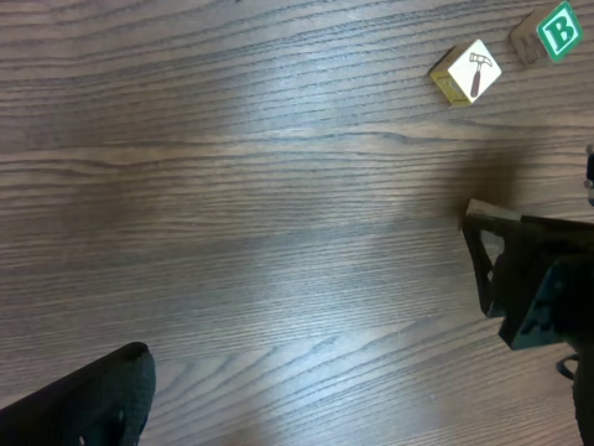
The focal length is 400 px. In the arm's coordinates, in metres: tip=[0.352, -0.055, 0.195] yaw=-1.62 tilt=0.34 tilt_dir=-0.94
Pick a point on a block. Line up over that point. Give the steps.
Block: at (464, 72)
Spot straight below the gripper: (281, 202)
Error right in the picture ≈ 0.120 m
Error up in the picture ≈ 0.089 m
Picture right, in the arm's axes = (cos(yaw), sin(yaw)) = (cos(-1.62), sin(-1.62)) = (-0.049, -0.999)
Picture up, in the arm's axes = (-sin(yaw), cos(yaw)) = (0.999, -0.049)
Move = error right × picture right + error up × picture up = 0.120 × (-0.049, -0.999) + 0.089 × (0.999, -0.049) = (0.083, -0.124) m
Goal = tip + move = (0.352, -0.055) + (0.083, -0.124) = (0.435, -0.179) m
Distance to move = √(0.083² + (-0.124)²) = 0.149 m
Lined up to begin with (within 0.02 m)? 0.149 ≥ 0.02, so no
